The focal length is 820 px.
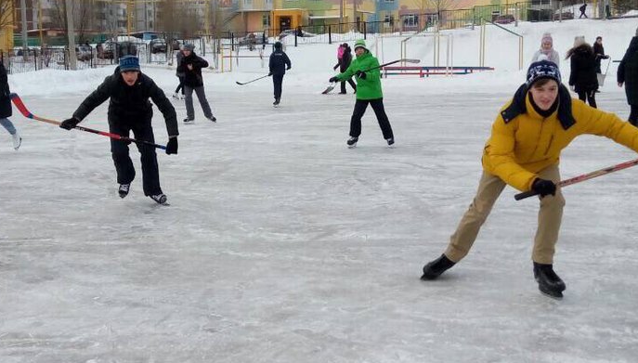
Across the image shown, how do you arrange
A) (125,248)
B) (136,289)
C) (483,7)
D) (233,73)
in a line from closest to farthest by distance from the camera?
(136,289)
(125,248)
(233,73)
(483,7)

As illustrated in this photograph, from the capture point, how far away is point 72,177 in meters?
9.08

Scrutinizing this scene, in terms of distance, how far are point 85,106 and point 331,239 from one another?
2705mm

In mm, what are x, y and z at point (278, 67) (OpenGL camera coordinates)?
(-940, 2612, -18729)

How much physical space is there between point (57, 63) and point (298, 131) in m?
24.5

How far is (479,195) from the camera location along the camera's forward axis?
5.03m

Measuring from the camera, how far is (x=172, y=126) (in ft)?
24.2

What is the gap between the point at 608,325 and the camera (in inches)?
175

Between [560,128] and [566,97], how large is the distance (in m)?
0.18

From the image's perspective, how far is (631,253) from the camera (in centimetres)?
596

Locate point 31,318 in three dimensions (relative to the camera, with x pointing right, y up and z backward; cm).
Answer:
(-158, -76, -440)

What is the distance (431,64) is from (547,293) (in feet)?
99.8

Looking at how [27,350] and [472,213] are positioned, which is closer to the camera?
[27,350]

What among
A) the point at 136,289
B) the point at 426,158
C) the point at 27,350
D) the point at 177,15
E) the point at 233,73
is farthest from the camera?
the point at 177,15

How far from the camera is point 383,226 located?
678 centimetres

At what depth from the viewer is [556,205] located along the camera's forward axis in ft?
15.8

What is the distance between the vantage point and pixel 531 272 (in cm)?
545

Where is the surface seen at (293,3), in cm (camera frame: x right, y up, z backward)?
(-216, 1516, -6969)

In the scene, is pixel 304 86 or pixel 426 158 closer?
pixel 426 158

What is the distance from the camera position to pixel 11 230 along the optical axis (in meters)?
6.52

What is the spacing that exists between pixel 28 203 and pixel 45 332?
12.3ft

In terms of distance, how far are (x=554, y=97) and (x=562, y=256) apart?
1678 millimetres
